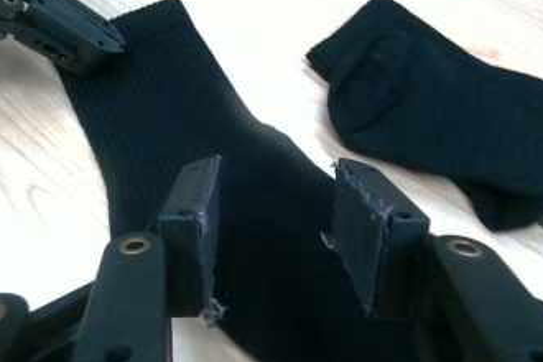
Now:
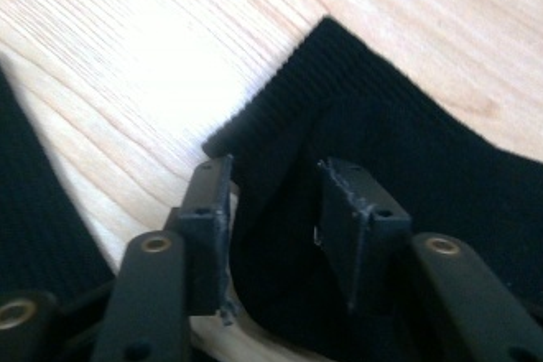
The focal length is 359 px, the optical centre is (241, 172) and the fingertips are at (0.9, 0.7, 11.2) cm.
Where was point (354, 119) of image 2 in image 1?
[401, 47]
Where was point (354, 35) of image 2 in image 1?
[399, 3]
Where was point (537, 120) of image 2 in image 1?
[529, 62]
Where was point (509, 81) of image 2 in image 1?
[507, 39]
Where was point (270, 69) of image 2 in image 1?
[345, 21]
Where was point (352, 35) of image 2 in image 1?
[398, 3]
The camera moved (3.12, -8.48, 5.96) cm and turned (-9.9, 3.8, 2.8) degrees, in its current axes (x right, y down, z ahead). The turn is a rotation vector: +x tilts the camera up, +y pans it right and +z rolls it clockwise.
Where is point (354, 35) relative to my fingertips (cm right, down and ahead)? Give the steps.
In image 1: (399, 3)
Lens distortion: small
Without the rotation = (399, 3) rotated by (9.9, -3.8, -2.8) degrees = (376, -82)
Parallax in y = -82 − 35 = -117 px
Pixels from centre = -82 − 172 = -254 px
Depth = (focal length × move down − pixels from centre × move ahead) / parallax = (359 × (-8.48) − (-254) × 5.96) / (-117) = (-3044.32 − (-1513.84)) / (-117) = -1530.48 / (-117) = 13.1 cm
Right of the camera = (x − centre x) × depth / focal length = (354 − 241) × 13.1 / 359 = 4.1 cm
Down from the camera = (y − centre y) × depth / focal length = (35 − 172) × 13.1 / 359 = -5.0 cm
Offset = (right, down, depth) − fingertips = (4.1, -5.0, 13.1) − (0.9, 0.7, 11.2) = (3.2, -5.7, 1.9) cm
Between the fingers? no
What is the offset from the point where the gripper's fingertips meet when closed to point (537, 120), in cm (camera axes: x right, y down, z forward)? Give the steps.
In image 1: (529, 62)
Lens distortion: small
Without the rotation = (529, 62) rotated by (9.9, -3.8, -2.8) degrees = (504, -17)
Parallax in y = -17 − 120 = -137 px
Pixels from centre = -17 − 172 = -189 px
Depth = (focal length × move down − pixels from centre × move ahead) / parallax = (359 × (-8.48) − (-189) × 5.96) / (-137) = (-3044.32 − (-1126.44)) / (-137) = -1917.88 / (-137) = 14.0 cm
Right of the camera = (x − centre x) × depth / focal length = (537 − 241) × 14.0 / 359 = 11.5 cm
Down from the camera = (y − centre y) × depth / focal length = (120 − 172) × 14.0 / 359 = -2.0 cm
Offset = (right, down, depth) − fingertips = (11.5, -2.0, 14.0) − (0.9, 0.7, 11.2) = (10.6, -2.7, 2.8) cm
Between the fingers? no
